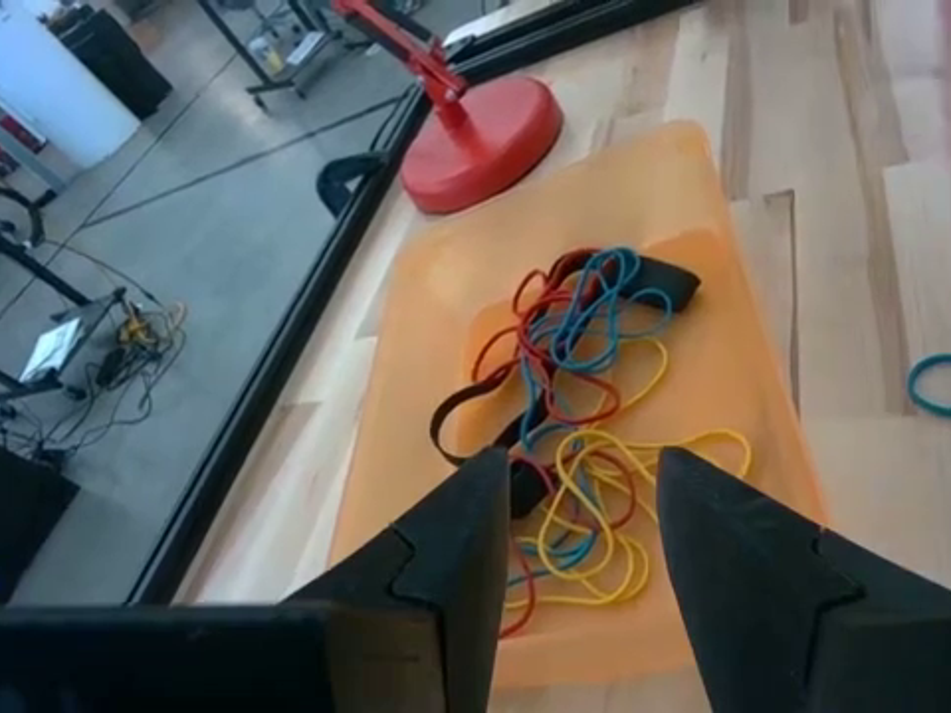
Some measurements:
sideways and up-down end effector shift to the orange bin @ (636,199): Right by 5.3 cm / up by 1.7 cm.
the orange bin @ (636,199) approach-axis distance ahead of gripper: 28.6 cm.
